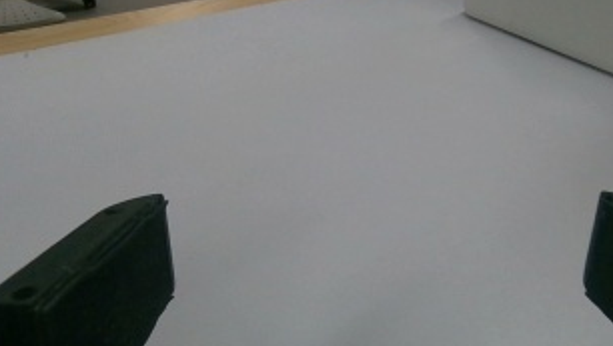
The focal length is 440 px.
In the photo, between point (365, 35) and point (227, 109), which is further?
point (365, 35)

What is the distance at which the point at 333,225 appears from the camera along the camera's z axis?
213mm

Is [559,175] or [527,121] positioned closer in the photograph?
[559,175]

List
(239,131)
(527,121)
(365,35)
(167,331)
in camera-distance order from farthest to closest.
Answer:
(365,35) > (527,121) > (239,131) > (167,331)

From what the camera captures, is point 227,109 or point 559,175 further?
point 227,109

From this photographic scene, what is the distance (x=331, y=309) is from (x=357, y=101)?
0.169m

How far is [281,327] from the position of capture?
169 mm

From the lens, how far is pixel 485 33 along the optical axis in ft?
1.358

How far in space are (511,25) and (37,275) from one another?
1.455 feet

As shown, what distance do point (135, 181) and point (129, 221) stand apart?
0.539ft

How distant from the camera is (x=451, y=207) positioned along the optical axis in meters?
0.225

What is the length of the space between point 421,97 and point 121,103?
0.674 ft

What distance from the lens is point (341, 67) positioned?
34.3 centimetres

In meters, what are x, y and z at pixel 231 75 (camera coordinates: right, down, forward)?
(-0.055, -0.072, 0.325)

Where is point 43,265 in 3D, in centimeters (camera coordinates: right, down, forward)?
(-3.9, 1.4, 6.6)

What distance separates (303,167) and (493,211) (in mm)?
106

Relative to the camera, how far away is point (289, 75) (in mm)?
329

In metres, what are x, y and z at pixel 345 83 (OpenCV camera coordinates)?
(0.030, -0.067, 0.325)

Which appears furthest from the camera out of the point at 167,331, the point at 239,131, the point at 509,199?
the point at 239,131

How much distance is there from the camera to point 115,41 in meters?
0.359

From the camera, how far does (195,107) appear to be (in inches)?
11.39

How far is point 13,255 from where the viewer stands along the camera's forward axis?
192mm

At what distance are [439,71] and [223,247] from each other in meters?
0.238
